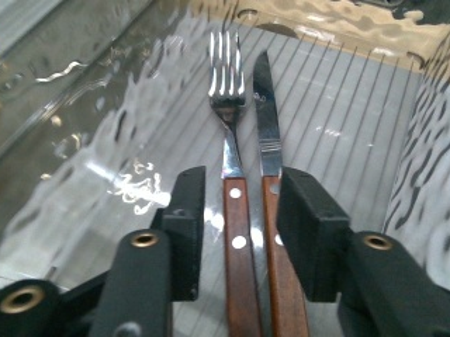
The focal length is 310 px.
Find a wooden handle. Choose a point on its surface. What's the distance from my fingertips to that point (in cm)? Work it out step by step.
Where the fingertips would meet: pixel (236, 186), depth ≈ 11.2 cm
Wooden handle: pixel (239, 274), depth ≈ 14.9 cm
Forward = object depth - fingertip depth = 14.9 - 11.2 = 3.7 cm
Right of the fingertips ≈ 0.5 cm
Down from the fingertips ≈ 4.6 cm
Distance = sqrt(forward^2 + right^2 + down^2) = sqrt(3.7^2 + 0.5^2 + 4.6^2) = 5.9 cm
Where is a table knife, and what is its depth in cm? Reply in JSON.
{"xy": [287, 302], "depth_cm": 13.9}
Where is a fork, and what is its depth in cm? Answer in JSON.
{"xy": [228, 87], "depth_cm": 21.5}
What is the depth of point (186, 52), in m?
0.202
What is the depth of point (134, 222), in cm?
17.3
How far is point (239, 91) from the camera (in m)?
0.212
